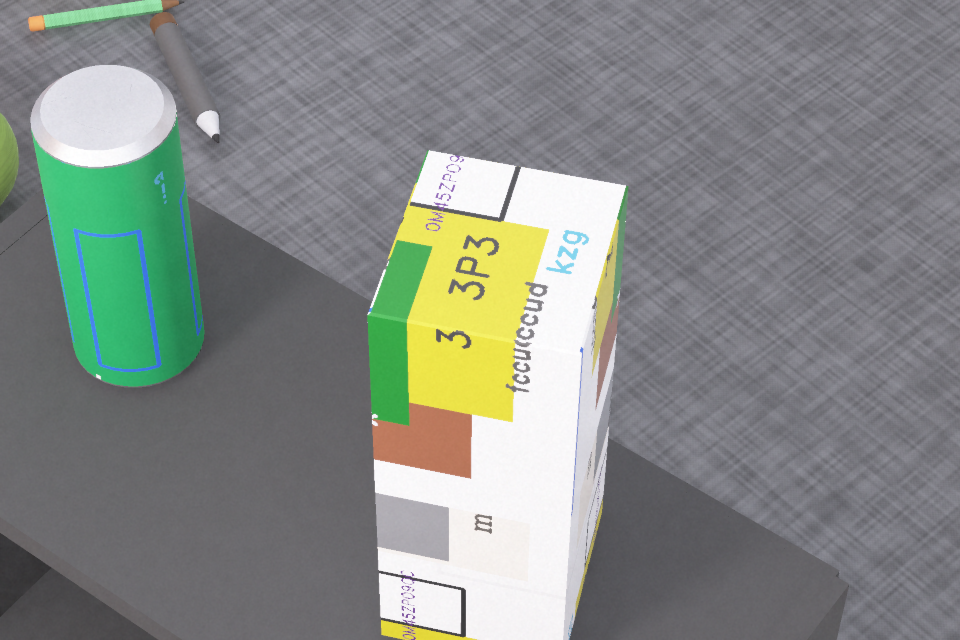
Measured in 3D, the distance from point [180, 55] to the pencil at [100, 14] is 0.071 m.
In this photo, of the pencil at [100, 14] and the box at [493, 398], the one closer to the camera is the box.
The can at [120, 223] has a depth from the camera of 0.852 m.
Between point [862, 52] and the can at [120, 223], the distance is 0.671 m.
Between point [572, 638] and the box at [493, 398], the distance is 0.156 m.
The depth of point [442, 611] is 0.831 m.
